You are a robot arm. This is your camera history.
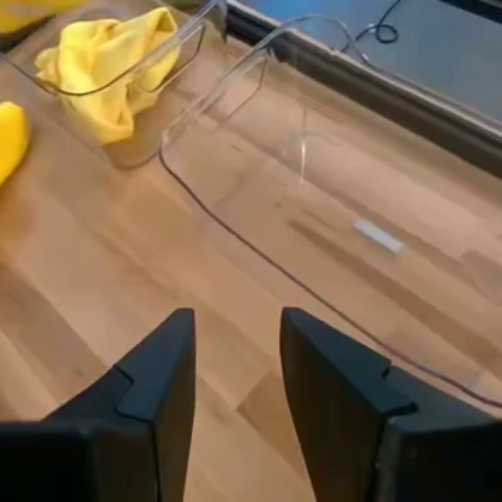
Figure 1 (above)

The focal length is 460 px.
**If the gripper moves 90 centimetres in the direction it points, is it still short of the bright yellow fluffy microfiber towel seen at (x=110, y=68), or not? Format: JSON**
{"answer": false}

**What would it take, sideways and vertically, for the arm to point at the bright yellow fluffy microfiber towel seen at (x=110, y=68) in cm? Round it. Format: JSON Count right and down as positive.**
{"right_cm": -10, "down_cm": -6}

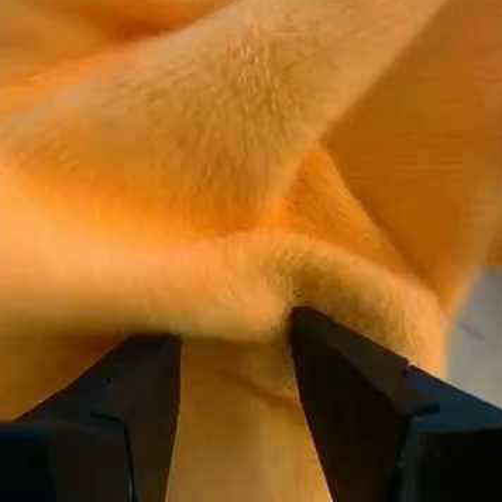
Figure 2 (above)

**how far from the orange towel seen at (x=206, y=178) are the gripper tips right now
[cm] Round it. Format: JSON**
{"answer_cm": 4}

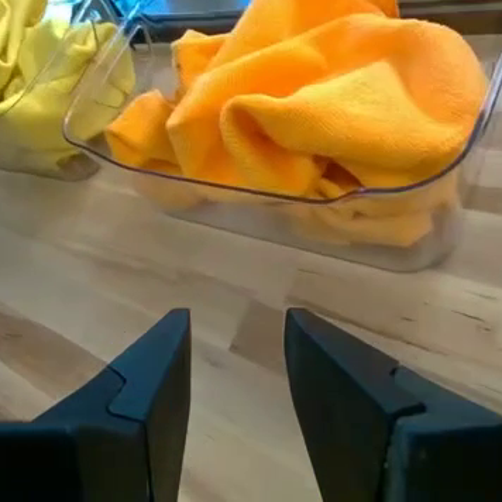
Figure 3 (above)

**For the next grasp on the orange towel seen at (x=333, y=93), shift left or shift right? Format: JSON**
{"answer": "right"}

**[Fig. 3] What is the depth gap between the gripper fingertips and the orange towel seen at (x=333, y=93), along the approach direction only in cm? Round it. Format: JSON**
{"answer_cm": 14}

